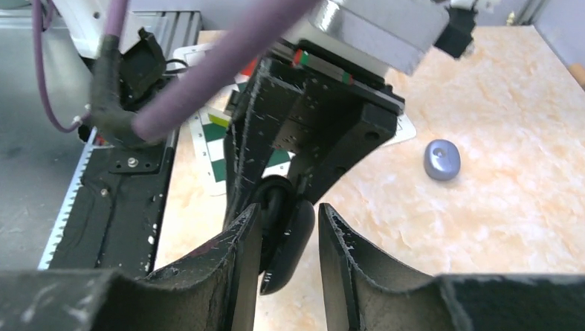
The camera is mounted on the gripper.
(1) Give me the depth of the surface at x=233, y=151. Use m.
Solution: The depth is 0.211 m.
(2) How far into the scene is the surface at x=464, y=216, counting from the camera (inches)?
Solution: Close to 16.7 in.
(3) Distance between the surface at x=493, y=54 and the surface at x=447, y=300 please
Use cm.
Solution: Around 73.5 cm.
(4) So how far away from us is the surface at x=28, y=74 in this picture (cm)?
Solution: Roughly 56.8 cm from the viewpoint.
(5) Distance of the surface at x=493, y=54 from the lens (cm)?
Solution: It's about 61.8 cm away.
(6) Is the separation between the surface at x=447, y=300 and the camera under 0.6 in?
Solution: No.
